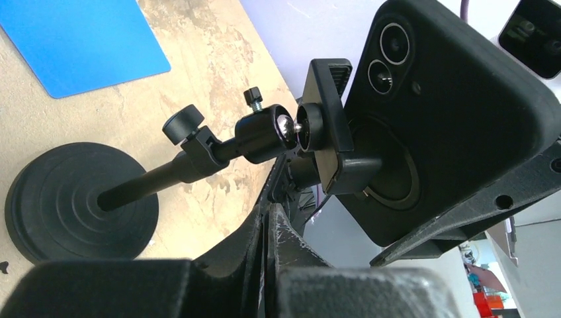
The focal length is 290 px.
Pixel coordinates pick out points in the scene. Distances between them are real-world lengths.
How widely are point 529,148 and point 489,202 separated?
92 mm

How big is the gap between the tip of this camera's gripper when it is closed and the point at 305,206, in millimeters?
420

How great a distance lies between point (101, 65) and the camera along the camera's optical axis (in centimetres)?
29.0

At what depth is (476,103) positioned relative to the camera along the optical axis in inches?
3.51

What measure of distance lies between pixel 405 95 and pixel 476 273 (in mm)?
3169

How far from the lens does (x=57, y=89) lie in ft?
0.813

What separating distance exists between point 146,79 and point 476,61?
1.125 ft

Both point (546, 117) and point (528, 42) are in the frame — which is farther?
point (528, 42)

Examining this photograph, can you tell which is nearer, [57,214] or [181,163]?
[181,163]

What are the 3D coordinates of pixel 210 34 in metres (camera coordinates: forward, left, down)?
(0.485, 0.127, -0.218)

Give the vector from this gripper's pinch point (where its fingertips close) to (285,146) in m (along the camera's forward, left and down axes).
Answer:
(0.010, -0.008, -0.034)

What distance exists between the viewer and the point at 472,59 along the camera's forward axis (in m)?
0.085

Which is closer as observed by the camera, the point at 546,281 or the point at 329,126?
the point at 329,126

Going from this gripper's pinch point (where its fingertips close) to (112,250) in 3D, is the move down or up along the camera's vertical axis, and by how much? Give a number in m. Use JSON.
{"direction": "down", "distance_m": 0.047}

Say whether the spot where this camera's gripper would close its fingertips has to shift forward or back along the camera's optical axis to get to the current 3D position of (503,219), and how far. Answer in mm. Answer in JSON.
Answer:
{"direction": "forward", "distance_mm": 25}

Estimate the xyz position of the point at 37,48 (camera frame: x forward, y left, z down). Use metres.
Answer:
(0.243, 0.214, -0.097)

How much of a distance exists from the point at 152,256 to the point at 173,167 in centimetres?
13.7

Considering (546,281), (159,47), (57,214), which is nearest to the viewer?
(57,214)

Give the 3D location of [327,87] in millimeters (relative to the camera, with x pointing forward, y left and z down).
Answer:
(153, -23, -40)

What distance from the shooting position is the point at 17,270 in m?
0.192

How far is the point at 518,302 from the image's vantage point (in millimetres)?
2301

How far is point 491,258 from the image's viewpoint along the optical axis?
2.642 metres

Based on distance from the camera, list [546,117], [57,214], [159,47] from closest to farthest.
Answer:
[546,117] < [57,214] < [159,47]

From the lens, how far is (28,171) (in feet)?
0.664

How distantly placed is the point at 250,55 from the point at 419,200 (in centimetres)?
53.2

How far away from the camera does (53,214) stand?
0.664 ft

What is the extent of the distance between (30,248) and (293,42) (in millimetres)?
648
